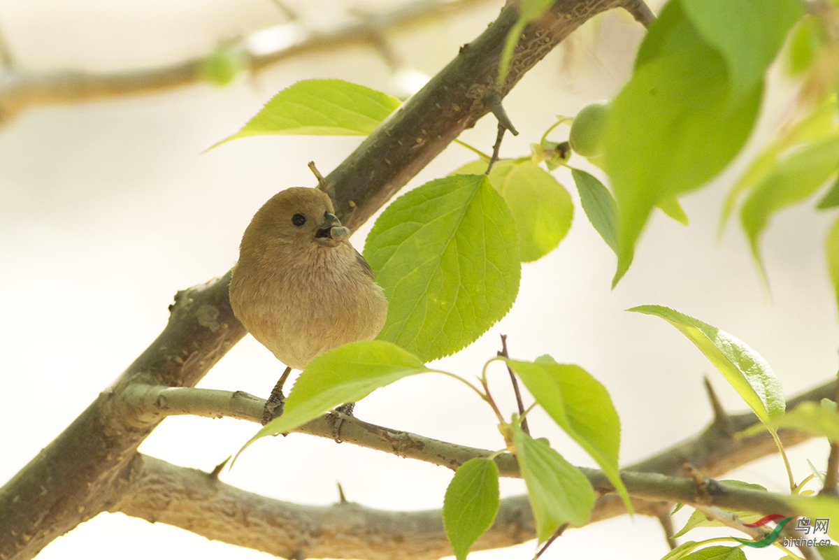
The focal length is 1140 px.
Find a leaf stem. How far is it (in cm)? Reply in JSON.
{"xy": [784, 458], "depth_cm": 32.7}
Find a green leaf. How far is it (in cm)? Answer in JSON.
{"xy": [321, 110], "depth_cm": 39.4}
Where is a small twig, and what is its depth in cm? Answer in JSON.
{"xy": [514, 386], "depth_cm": 33.1}
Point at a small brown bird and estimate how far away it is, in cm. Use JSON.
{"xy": [302, 282], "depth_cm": 44.0}
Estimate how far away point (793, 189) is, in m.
0.205
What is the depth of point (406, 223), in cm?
36.9
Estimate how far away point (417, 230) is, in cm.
36.7
